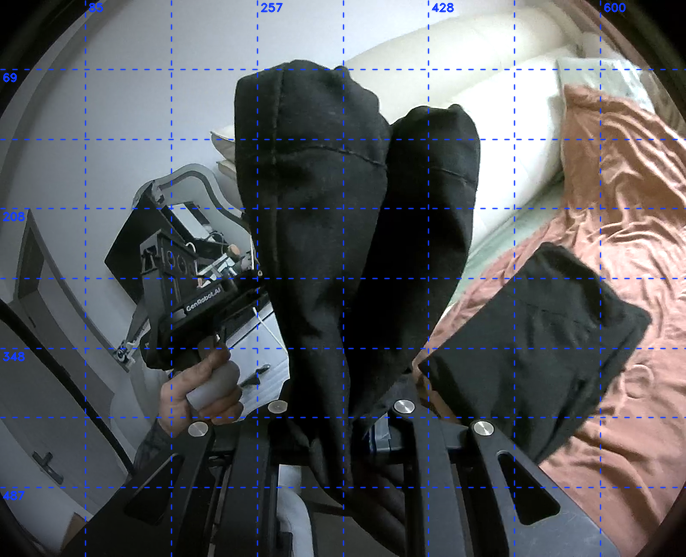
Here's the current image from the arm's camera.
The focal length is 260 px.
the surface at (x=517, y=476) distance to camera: 2.0 inches
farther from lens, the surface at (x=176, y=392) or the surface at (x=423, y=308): the surface at (x=176, y=392)
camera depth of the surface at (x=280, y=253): 2.6 inches
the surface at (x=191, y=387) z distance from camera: 6.9 inches
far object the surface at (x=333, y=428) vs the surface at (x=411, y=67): the surface at (x=411, y=67)
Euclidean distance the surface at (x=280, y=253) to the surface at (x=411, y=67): 27.7 inches
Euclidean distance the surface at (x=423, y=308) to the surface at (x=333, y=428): 1.8 inches
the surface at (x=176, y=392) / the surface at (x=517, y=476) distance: 8.9 inches
